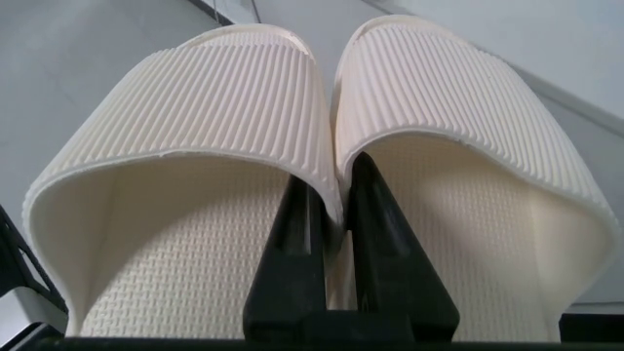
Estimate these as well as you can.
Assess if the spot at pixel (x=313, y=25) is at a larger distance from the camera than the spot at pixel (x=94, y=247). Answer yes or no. yes
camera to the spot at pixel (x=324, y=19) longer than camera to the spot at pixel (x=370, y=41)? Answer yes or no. yes
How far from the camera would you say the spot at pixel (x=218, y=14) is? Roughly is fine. 1419 millimetres
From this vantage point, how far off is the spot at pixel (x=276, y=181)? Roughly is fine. 128 millimetres
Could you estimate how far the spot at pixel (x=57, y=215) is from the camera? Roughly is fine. 101 millimetres
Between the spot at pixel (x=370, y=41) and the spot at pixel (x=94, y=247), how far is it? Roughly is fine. 141 millimetres
